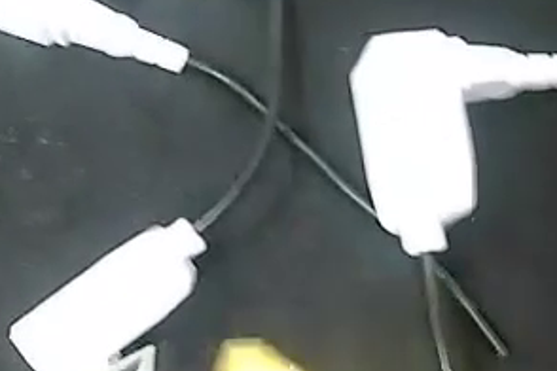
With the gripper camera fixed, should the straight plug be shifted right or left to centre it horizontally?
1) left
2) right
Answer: 2) right
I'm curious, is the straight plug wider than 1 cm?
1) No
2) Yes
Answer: 2) Yes
